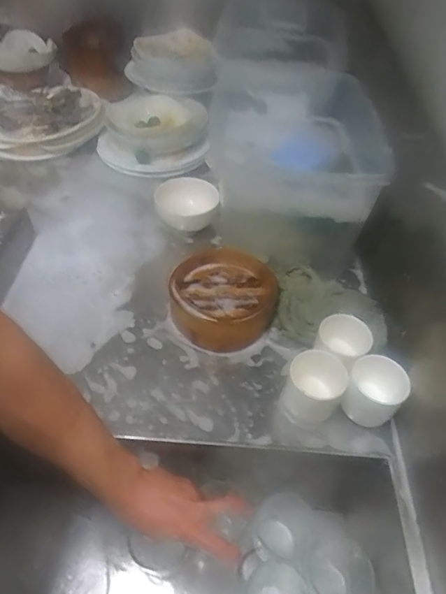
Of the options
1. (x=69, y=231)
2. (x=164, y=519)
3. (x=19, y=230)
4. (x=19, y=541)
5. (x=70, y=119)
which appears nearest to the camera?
(x=164, y=519)

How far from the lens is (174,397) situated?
558 mm

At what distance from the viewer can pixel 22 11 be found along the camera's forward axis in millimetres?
1034

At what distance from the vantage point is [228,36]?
1066 mm

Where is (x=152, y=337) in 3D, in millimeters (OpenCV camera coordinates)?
(-98, 57, 620)

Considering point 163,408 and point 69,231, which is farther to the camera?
point 69,231

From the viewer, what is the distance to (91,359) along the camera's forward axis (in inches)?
23.52

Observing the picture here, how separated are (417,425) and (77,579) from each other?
0.48 m

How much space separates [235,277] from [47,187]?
441 millimetres

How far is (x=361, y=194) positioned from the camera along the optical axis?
598mm

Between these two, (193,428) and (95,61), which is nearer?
(193,428)

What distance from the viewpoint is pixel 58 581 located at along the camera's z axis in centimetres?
58.9

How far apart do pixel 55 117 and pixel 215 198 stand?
42.6 centimetres

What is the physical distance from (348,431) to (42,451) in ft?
1.13

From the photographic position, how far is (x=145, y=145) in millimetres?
910

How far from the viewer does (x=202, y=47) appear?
1005 mm

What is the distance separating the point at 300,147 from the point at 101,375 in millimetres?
576

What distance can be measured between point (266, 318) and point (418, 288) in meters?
0.20

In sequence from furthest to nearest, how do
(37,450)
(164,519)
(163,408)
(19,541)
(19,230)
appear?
1. (19,230)
2. (19,541)
3. (163,408)
4. (164,519)
5. (37,450)

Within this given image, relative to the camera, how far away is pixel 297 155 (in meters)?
0.88

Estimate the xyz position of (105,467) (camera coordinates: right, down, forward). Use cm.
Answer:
(-12.3, 17.9, 46.7)

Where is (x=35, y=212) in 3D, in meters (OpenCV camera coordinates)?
(-0.336, -0.152, 0.800)

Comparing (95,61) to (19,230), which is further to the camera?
(95,61)
